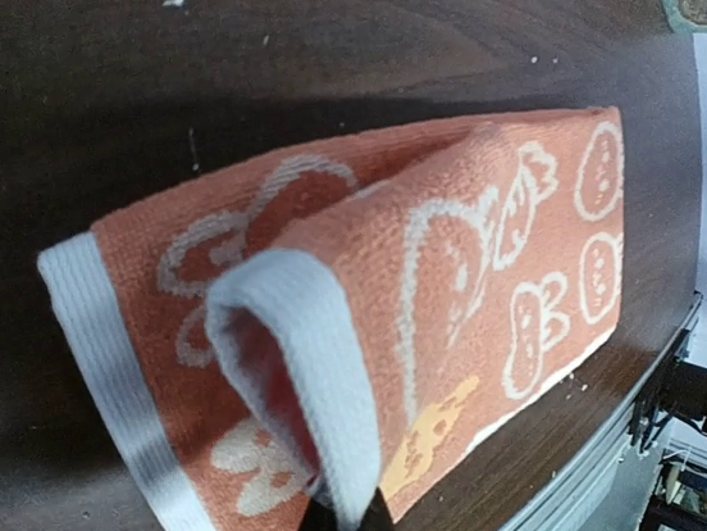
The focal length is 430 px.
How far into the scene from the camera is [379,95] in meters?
0.13

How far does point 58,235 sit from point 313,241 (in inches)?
2.49

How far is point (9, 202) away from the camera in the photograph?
0.252 feet

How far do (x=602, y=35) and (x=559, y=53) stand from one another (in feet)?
0.24

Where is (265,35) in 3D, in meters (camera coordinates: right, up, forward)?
(-0.024, 0.064, 0.106)

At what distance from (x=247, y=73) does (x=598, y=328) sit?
21.5 cm

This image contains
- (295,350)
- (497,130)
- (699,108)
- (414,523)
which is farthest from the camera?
(699,108)

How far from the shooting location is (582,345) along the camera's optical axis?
0.669 ft

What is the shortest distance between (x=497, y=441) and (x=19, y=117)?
9.43 inches

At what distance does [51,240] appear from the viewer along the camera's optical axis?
0.276 feet

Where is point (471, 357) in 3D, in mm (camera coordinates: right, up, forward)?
(41, -31, 143)

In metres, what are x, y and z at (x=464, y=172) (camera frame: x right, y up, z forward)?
(0.029, 0.024, 0.108)

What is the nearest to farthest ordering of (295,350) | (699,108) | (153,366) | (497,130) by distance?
(295,350) → (153,366) → (497,130) → (699,108)

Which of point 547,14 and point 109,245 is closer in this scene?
point 109,245

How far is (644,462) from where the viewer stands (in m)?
0.48

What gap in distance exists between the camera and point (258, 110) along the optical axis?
109mm

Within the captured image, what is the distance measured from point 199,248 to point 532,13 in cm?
18.9

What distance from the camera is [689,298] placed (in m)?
0.47

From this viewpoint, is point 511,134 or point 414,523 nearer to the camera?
point 511,134

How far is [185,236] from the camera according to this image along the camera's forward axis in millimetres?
87

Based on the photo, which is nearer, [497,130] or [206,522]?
[206,522]

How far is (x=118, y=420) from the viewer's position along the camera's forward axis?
8.5cm
